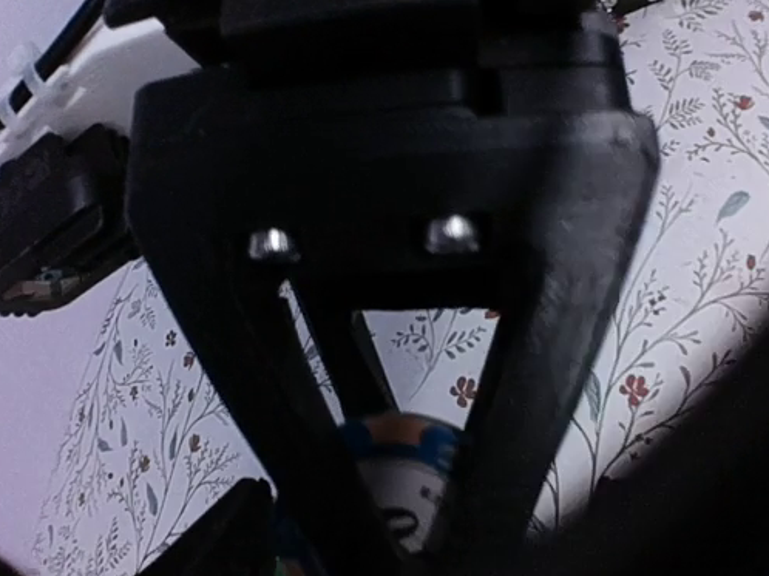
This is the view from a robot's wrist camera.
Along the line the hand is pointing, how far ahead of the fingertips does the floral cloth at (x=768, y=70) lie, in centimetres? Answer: 23.8
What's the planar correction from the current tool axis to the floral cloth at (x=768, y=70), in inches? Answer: right by 8.6, up by 2.6
